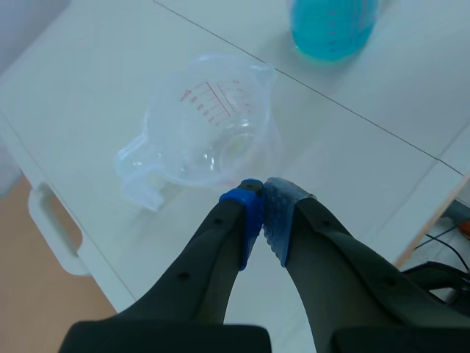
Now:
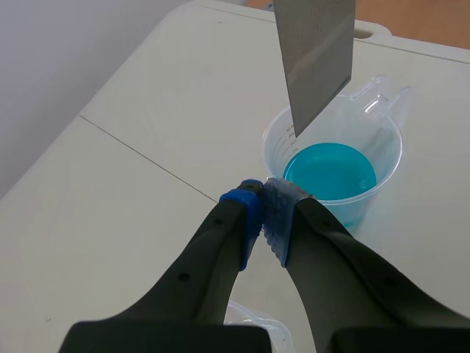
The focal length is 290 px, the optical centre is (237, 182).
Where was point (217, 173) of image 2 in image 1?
[229, 19]
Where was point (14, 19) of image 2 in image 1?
out of view
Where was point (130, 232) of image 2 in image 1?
[143, 70]
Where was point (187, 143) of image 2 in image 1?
out of view
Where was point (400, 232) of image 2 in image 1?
[393, 64]
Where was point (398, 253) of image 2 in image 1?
[387, 81]
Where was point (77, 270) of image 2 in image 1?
[93, 102]
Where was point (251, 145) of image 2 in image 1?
out of view
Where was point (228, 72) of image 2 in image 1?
out of view
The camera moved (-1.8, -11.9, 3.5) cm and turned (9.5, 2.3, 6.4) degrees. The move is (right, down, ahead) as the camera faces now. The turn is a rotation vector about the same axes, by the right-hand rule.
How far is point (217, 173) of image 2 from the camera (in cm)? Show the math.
In image 1: (229, 19)
Lens distortion: small
Corrected for the turn = (229, 19) rotated by (-9.5, -2.3, -6.4) degrees = (204, 79)
Parallax in y = 79 - 173 = -94 px
Pixels from centre = 79 - 182 = -103 px
Depth = (focal length * move down - pixels from centre * move ahead) / parallax = (290 * (-11.9) - (-103) * 3.5) / (-94) = (-3451 - (-360.5)) / (-94) = -3090.5 / (-94) = 32.9 cm
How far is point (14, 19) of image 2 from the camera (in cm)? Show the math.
In image 1: out of view, so can't triangulate
Depth: about 44.0 cm
